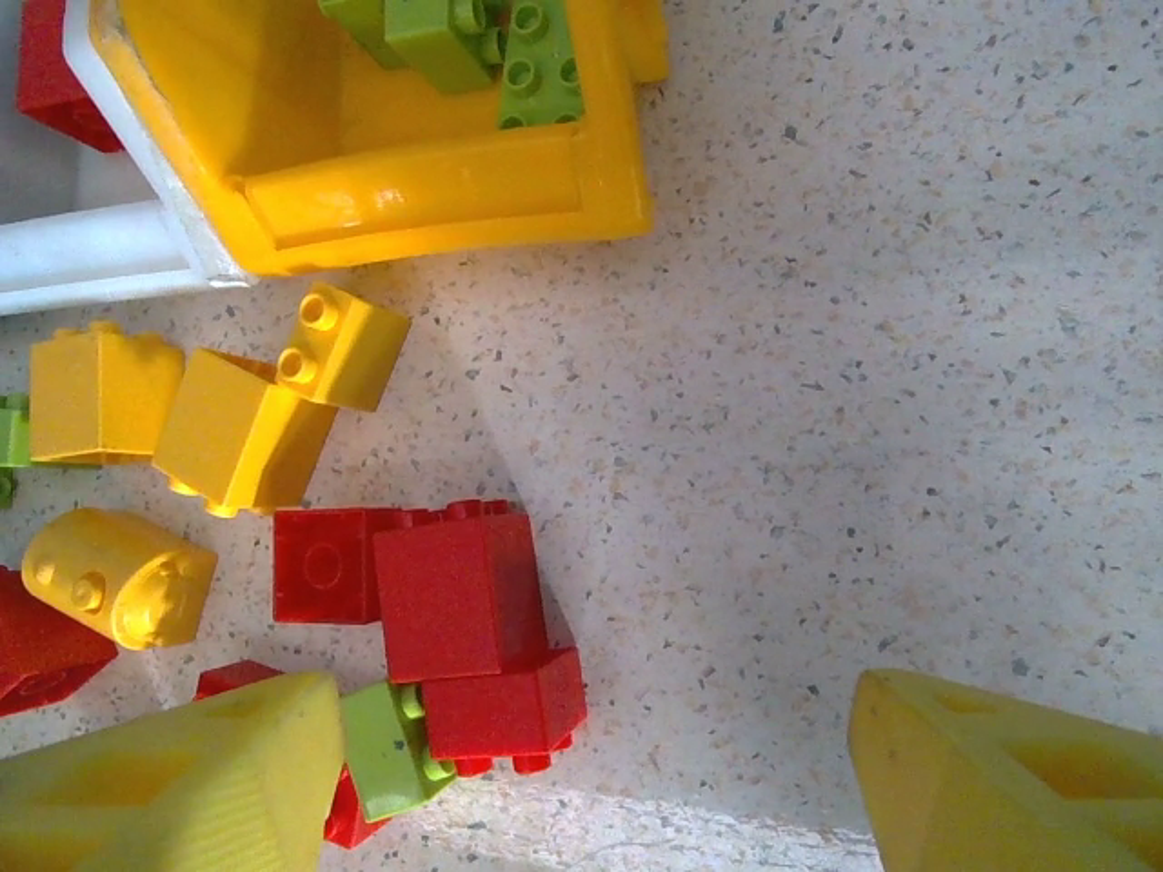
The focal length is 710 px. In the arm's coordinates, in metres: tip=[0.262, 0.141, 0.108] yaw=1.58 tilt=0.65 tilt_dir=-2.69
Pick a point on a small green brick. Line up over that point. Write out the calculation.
Small green brick: pixel (386, 749)
Spot straight below the gripper: (711, 617)
Gap right in the picture ≈ -0.077 m
Gap up in the picture ≈ -0.031 m
Picture right, in the arm's axes = (cos(yaw), sin(yaw)) = (cos(1.58), sin(1.58)) = (-0.009, 1.000)
Picture up, in the arm's axes = (-sin(yaw), cos(yaw)) = (-1.000, -0.009)
Move = gap right × picture right + gap up × picture up = -0.077 × (-0.009, 1.000) + (-0.031) × (-1.000, -0.009) = (0.032, -0.077) m
New position = tip + move = (0.262, 0.141) + (0.032, -0.077) = (0.294, 0.064) m
Length of the move = √(0.032² + (-0.077)²) = 0.083 m
Lined up before moving (within 0.02 m)? 0.083 ≥ 0.02, so no
